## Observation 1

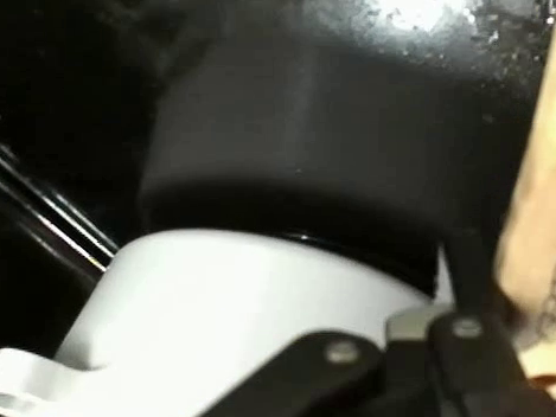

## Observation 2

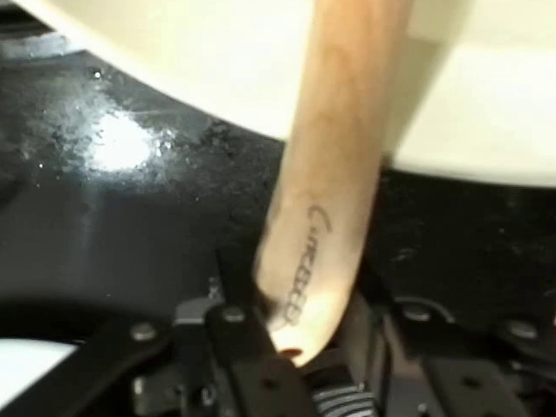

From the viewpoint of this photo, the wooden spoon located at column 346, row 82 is 129 mm away.
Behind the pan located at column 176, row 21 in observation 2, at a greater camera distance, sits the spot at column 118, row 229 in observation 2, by 167 mm.
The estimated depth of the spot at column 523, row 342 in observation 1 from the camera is 144 mm.
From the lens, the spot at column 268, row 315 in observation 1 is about 398 mm away.
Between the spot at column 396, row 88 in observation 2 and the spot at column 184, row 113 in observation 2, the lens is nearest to the spot at column 396, row 88 in observation 2.
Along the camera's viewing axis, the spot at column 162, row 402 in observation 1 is 379 mm out.
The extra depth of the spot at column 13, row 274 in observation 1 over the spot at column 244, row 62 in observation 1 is 197 mm.
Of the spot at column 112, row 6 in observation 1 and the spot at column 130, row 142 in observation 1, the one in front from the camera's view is the spot at column 112, row 6 in observation 1.
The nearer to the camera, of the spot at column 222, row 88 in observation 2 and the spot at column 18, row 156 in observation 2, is the spot at column 222, row 88 in observation 2.
